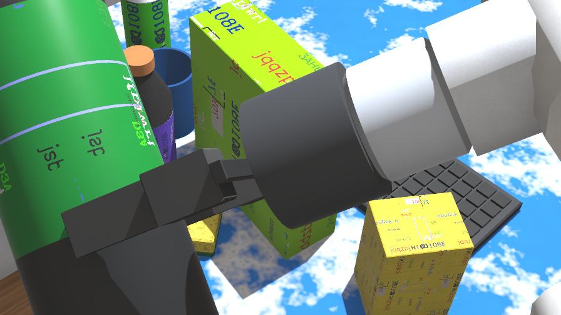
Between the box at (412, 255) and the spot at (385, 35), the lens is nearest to the box at (412, 255).
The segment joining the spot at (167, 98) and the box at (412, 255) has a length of 11.0 in.
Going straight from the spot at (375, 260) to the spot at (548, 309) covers 6.1 in.
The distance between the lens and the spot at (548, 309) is 22.9 in.
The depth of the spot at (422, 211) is 26.5 in.
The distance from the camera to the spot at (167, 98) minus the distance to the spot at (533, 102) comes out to 16.6 in.
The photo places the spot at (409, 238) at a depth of 25.6 in.
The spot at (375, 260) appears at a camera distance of 26.5 in.
